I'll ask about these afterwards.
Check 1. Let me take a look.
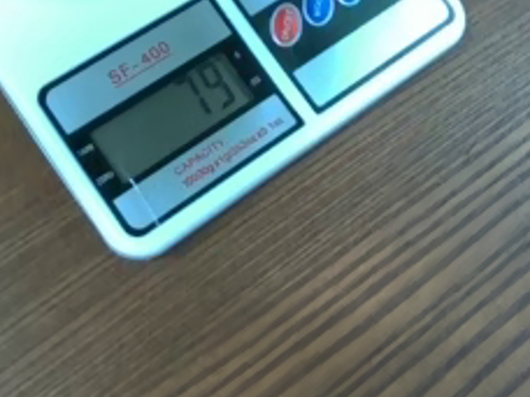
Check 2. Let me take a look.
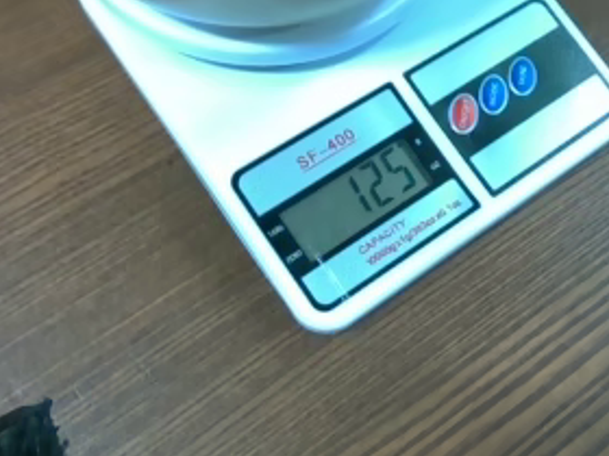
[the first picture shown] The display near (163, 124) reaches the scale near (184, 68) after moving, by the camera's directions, 1 centimeter right, 2 centimeters up and 1 centimeter forward.
